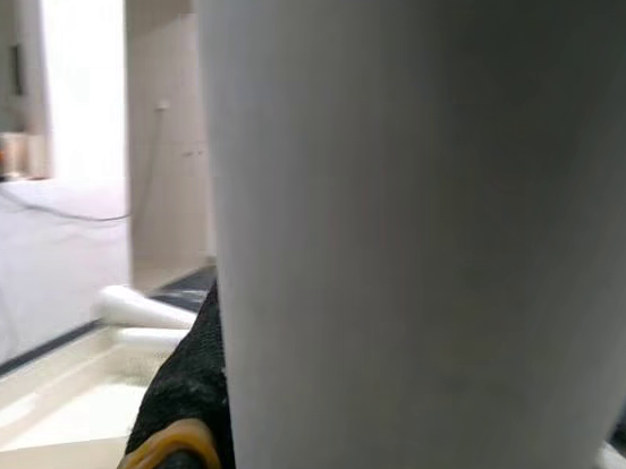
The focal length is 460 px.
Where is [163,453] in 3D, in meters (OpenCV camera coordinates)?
(-0.020, 0.030, 0.062)

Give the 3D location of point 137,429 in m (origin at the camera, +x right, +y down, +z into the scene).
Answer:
(-0.026, 0.029, 0.069)

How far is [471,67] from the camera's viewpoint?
1.88 inches

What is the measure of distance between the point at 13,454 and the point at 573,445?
0.40m

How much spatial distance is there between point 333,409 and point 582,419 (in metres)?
0.03

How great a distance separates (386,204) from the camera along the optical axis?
53mm

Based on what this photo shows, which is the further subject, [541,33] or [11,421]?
[11,421]

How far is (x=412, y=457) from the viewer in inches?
2.44

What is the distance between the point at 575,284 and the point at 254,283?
39 millimetres

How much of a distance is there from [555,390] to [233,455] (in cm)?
4.6

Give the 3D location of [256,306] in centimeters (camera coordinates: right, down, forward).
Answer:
(-0.8, 1.0, 6.2)

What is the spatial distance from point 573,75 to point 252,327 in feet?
0.16

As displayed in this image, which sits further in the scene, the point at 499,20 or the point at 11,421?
the point at 11,421

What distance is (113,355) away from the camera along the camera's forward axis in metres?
0.49

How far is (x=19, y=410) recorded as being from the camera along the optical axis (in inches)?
15.20

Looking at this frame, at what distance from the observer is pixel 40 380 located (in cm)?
42.3

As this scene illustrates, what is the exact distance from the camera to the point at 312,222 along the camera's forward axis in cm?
5.6

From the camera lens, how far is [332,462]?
6.4 centimetres

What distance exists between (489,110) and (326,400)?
0.136ft

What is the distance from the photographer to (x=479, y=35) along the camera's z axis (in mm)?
47

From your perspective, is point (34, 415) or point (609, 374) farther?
point (34, 415)
